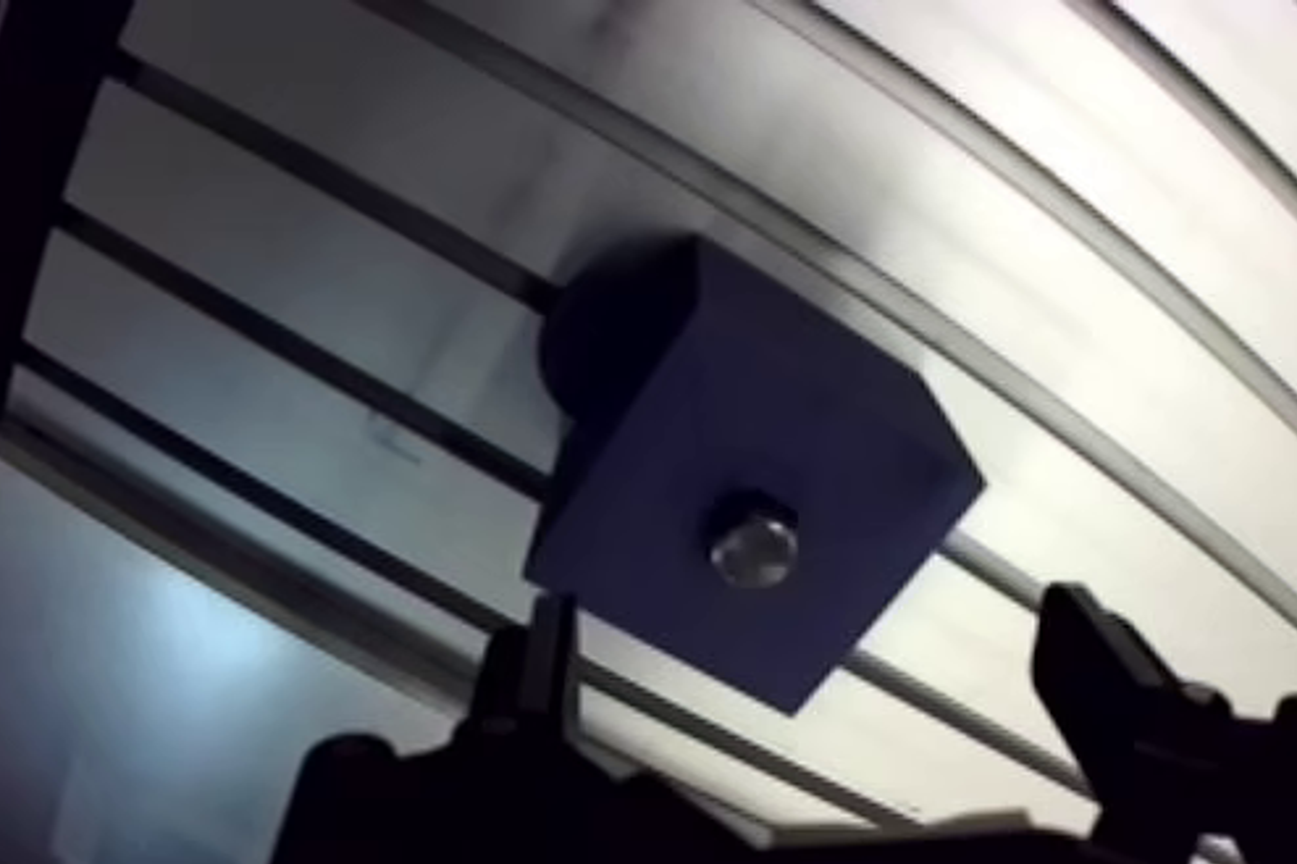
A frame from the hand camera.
(1) At the same range, which of the small shiny metal bolt near (754, 550) or the dark blue block near (736, 405) would return more points to a depth camera?
Solution: The dark blue block.
(2) If y counts upward from the bottom of the image, does max(y of the small shiny metal bolt near (754, 550), y of the dark blue block near (736, 405)) equal the y of the small shiny metal bolt near (754, 550)?
Solution: No.
